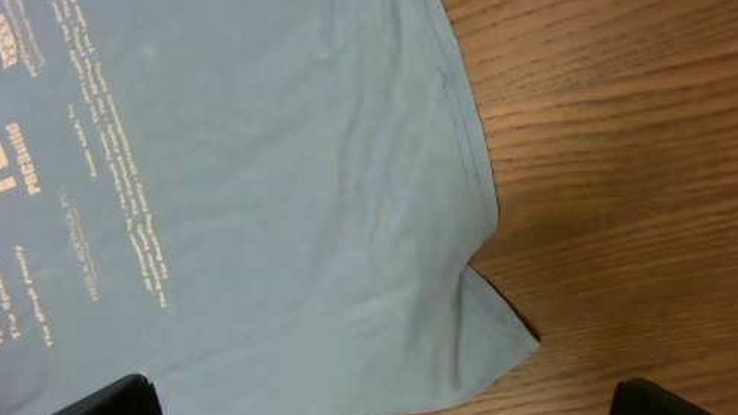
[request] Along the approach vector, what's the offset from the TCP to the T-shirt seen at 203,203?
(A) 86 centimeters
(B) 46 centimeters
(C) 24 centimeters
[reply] (C)
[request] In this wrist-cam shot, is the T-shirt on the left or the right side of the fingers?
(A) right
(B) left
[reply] (B)
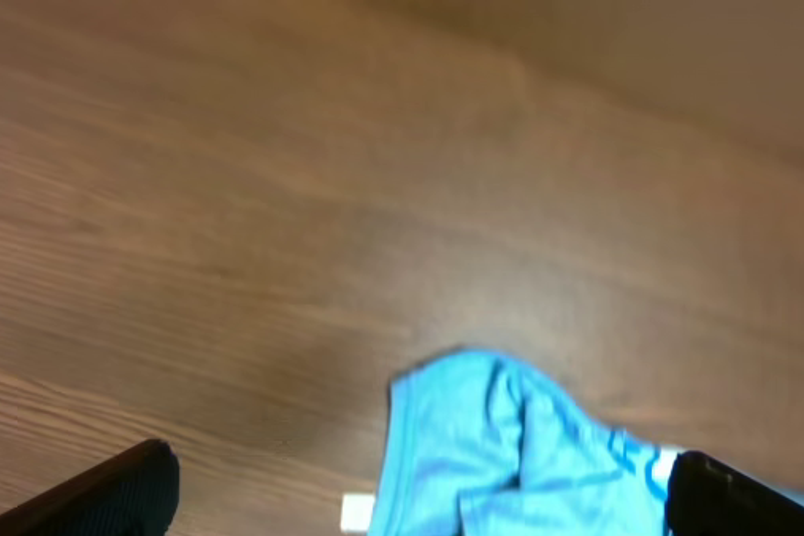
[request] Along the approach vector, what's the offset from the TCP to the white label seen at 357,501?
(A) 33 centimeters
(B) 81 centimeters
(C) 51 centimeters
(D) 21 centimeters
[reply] (D)
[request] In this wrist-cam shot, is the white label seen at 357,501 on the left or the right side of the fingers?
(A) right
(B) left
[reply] (B)
